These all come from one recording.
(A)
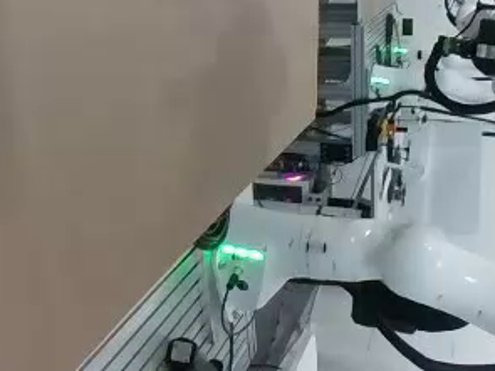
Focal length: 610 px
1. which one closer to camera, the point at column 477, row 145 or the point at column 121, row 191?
The point at column 121, row 191 is in front.
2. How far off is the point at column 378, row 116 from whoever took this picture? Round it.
Depth: 287 cm.
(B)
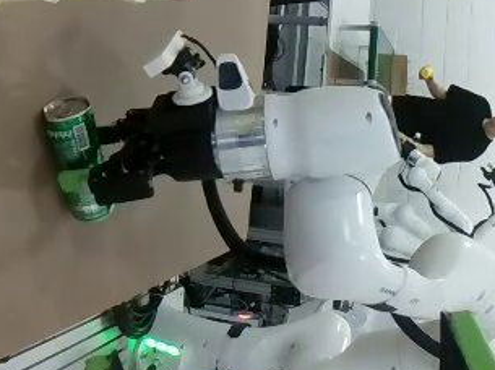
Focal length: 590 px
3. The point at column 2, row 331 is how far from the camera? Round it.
Estimated at 56 cm.
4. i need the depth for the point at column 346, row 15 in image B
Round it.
Looks like 291 cm.
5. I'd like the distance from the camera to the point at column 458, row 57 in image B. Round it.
The camera is 435 cm from the point at column 458, row 57 in image B.
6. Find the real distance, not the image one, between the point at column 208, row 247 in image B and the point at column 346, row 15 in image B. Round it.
Looks like 216 cm.
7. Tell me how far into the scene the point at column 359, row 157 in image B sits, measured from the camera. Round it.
Around 57 cm.
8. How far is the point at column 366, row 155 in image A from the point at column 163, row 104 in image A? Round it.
It's about 249 cm.
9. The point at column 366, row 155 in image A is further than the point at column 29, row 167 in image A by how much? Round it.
Around 257 cm deeper.
